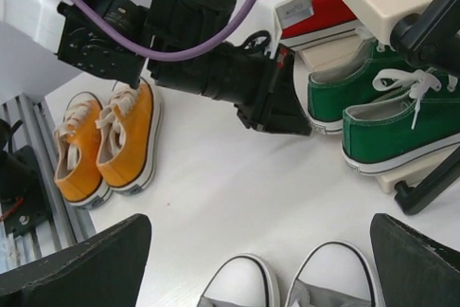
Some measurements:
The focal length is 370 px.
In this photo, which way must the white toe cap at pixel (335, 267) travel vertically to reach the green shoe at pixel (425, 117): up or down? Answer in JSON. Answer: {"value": "up"}
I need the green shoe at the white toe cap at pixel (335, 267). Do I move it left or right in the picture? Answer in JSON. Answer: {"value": "left"}
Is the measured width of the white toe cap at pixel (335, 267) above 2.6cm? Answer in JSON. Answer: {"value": true}
